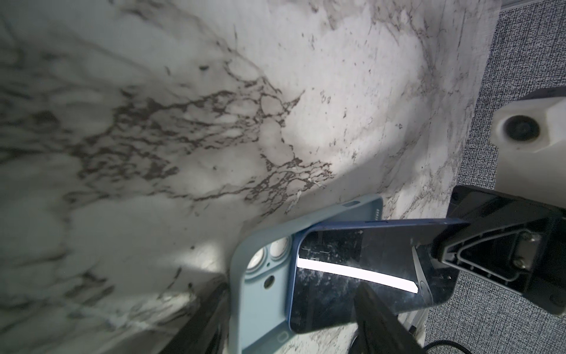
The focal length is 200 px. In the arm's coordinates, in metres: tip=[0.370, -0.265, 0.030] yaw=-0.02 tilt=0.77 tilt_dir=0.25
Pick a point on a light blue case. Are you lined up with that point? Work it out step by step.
Light blue case: pixel (258, 333)
Going straight down, the gripper lands at: (267, 276)
Offset right in the picture: about -0.006 m
Offset up in the picture: about -0.033 m
Picture right, in the arm's axes = (cos(yaw), sin(yaw)) = (cos(-0.02), sin(-0.02)) = (1.000, -0.020)
Picture up, in the arm's axes = (-sin(yaw), cos(yaw)) = (0.020, 1.000)
Move = offset right * picture right + offset up * picture up = -0.006 * (1.000, -0.020) + (-0.033) * (0.020, 1.000) = (-0.007, -0.033) m
Goal = tip + move = (0.370, -0.265) + (-0.007, -0.033) = (0.363, -0.298) m
Length of the move = sqrt((-0.007)^2 + (-0.033)^2) = 0.034 m
Lined up (within 0.02 m)? 0.034 >= 0.02, so no
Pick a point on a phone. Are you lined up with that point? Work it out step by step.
Phone: pixel (380, 252)
Going straight down, the gripper lands at: (267, 276)
Offset right in the picture: about 0.070 m
Offset up in the picture: about -0.004 m
Picture right, in the arm's axes = (cos(yaw), sin(yaw)) = (cos(-0.02), sin(-0.02)) = (1.000, -0.020)
Picture up, in the arm's axes = (-sin(yaw), cos(yaw)) = (0.020, 1.000)
Move = offset right * picture right + offset up * picture up = 0.070 * (1.000, -0.020) + (-0.004) * (0.020, 1.000) = (0.070, -0.005) m
Goal = tip + move = (0.370, -0.265) + (0.070, -0.005) = (0.440, -0.270) m
Length of the move = sqrt(0.070^2 + (-0.005)^2) = 0.070 m
Lined up (within 0.02 m)? 0.070 >= 0.02, so no
